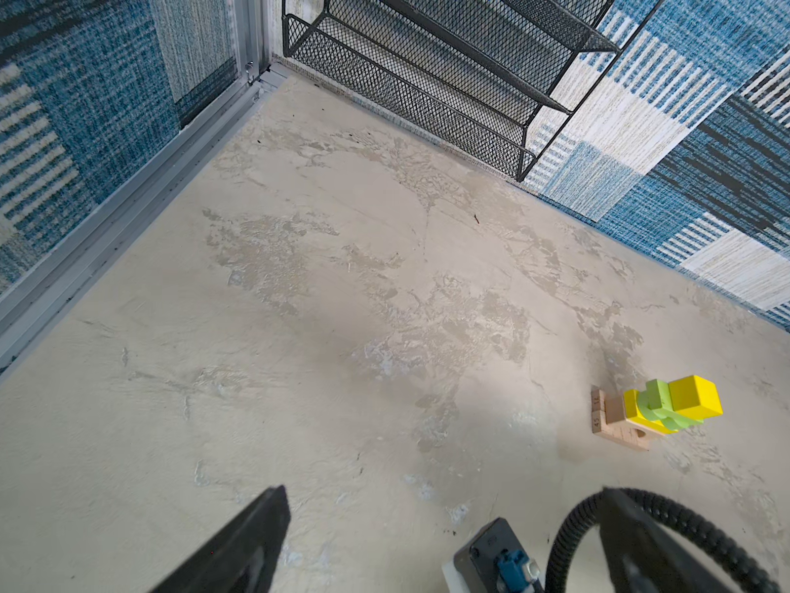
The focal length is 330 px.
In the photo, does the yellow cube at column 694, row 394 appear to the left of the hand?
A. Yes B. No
B. No
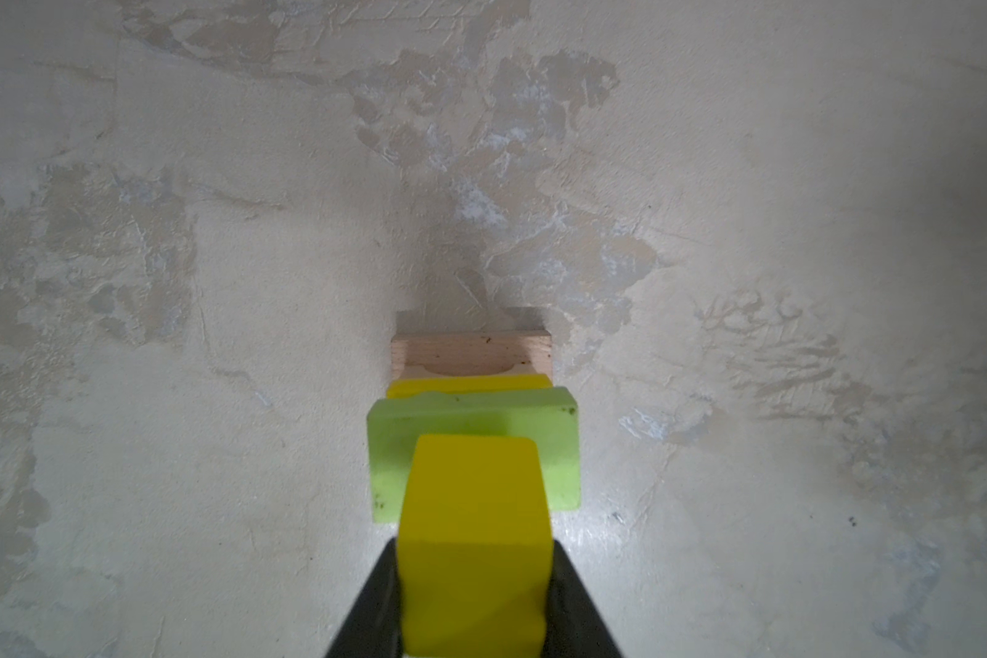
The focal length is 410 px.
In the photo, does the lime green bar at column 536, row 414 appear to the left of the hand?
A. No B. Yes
A. No
